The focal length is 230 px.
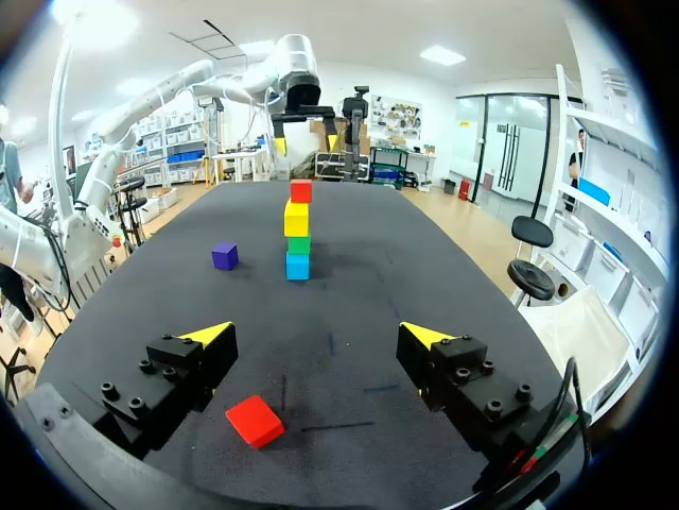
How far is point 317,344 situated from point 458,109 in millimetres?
5874

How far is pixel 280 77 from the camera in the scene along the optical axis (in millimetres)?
395

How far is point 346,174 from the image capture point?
9.169 ft

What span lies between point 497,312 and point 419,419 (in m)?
0.210

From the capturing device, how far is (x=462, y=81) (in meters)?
3.261

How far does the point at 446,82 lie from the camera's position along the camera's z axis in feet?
11.665

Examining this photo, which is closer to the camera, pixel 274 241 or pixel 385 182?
pixel 274 241

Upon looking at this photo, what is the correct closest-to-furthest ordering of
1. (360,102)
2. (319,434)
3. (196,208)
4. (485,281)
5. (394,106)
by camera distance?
(319,434) < (485,281) < (196,208) < (360,102) < (394,106)

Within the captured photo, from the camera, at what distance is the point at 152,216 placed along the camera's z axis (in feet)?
7.904

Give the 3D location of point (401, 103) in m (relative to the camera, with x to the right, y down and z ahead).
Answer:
(1.671, -3.108, 3.932)

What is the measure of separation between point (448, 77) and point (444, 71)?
0.245 meters

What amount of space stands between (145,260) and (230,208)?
0.274m

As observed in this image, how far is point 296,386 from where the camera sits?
170 mm

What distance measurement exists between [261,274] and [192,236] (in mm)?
210

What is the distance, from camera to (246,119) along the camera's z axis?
385.9 centimetres

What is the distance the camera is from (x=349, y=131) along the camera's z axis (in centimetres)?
251.5

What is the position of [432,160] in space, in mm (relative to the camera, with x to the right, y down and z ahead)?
(2419, -1929, 4354)

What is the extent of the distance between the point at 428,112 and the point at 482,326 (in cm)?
535.5

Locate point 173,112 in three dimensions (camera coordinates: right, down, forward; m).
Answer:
(-3.201, -2.861, 3.299)

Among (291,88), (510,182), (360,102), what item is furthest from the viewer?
(510,182)

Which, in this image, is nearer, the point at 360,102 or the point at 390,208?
the point at 390,208

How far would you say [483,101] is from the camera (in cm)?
303.6

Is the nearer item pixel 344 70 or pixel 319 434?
pixel 319 434
